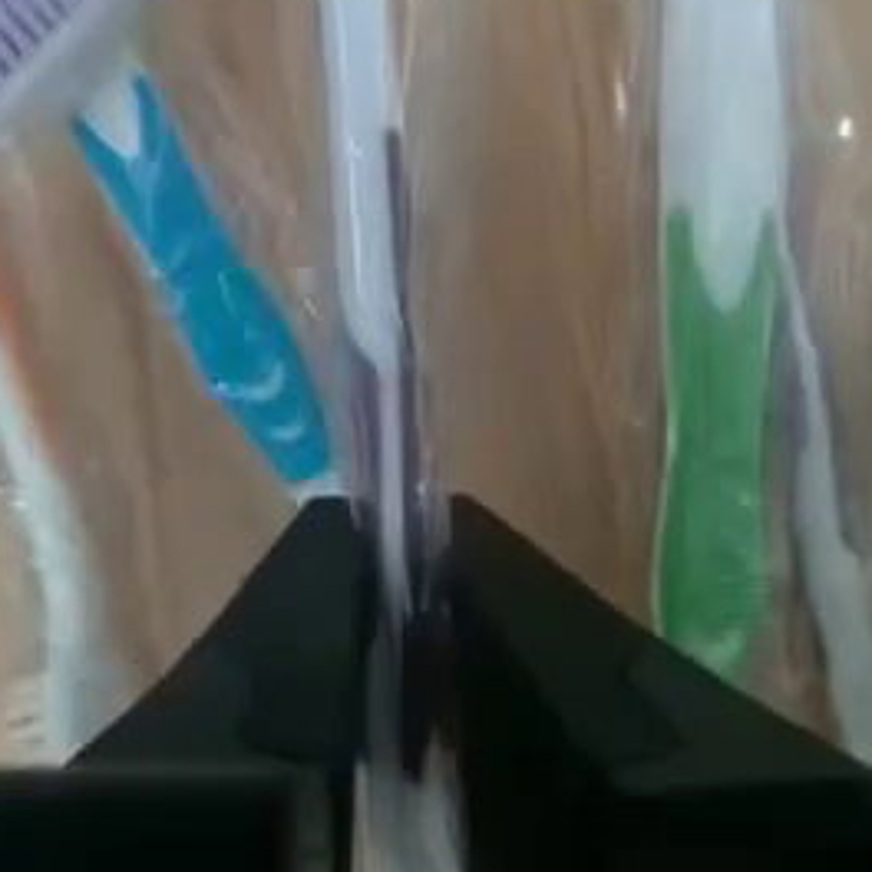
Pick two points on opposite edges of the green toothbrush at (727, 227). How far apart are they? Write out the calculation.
Actual span ≈ 1.4 cm
Endpoints: (665, 226), (781, 228)
Span in the image = √((781 - 665)² + (228 - 226)²) = 116 px
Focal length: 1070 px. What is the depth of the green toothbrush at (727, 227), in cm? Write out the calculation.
Depth = focal length · actual span / span in the image = 1070 · 1.4 / 116 = 12.9 cm
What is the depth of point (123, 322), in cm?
14.8
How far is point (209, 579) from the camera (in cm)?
13.7
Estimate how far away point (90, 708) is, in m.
0.133
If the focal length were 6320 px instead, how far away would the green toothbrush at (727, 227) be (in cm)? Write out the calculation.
Depth = focal length · actual span / span in the image = 6320 · 1.4 / 116 = 76.3 cm
